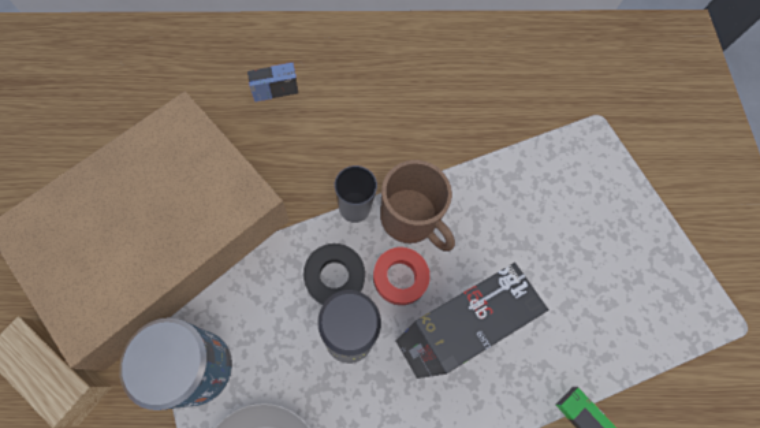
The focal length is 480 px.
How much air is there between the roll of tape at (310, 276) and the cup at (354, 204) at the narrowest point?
approx. 32mm
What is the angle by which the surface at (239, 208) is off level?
approx. 0 degrees
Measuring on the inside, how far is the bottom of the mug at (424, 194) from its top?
approx. 69mm
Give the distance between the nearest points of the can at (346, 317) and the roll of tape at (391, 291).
approx. 29mm
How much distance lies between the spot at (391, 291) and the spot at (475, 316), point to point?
approx. 161mm
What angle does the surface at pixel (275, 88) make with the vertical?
approx. 1 degree
